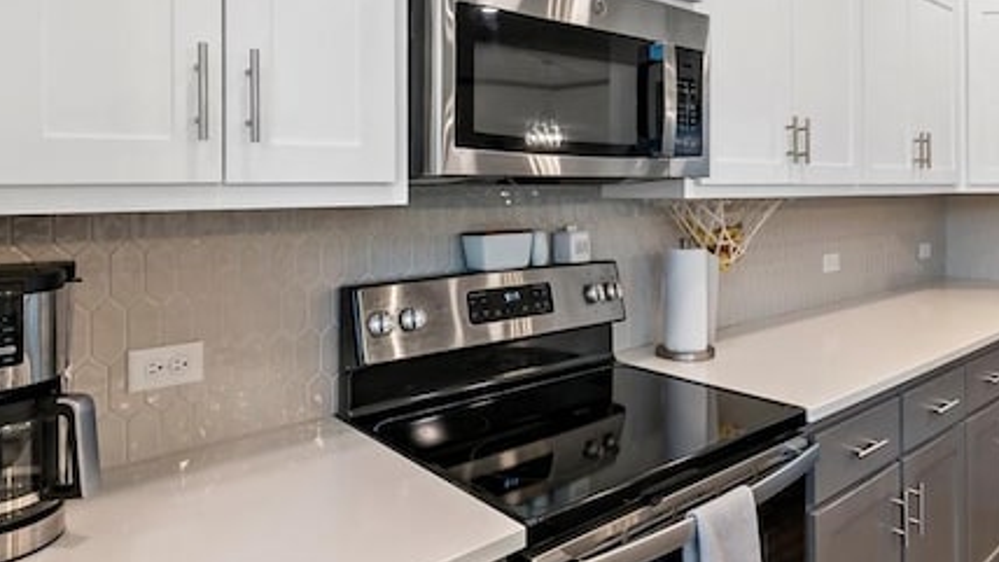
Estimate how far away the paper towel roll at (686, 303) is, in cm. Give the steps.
Edges: (692, 248), (689, 358)
True size: about 31.8 cm
Apparent size = sqrt((692 - 689)^2 + (358 - 248)^2) = 110 px
Focal length: about 730 px
Distance from the camera = focal length * true size / apparent size = 730 * 31.8 / 110 = 211.0 cm
